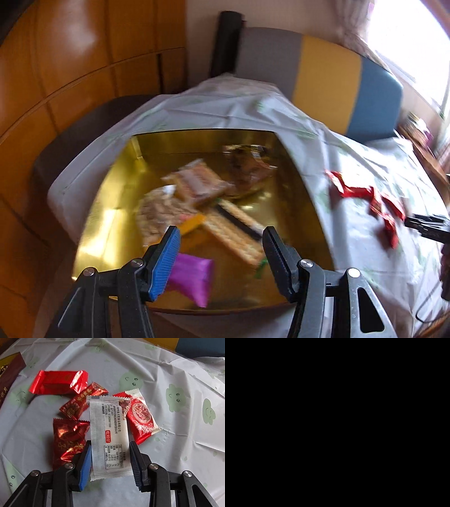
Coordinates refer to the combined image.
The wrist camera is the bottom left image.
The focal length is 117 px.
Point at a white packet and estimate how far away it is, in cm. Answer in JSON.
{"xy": [108, 430], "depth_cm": 10.9}
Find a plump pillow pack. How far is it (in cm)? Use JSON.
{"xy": [58, 382], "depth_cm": 19.1}
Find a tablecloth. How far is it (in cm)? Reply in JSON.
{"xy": [168, 375], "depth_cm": 22.8}
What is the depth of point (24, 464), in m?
0.133
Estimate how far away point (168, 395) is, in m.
0.204
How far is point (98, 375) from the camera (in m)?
0.221
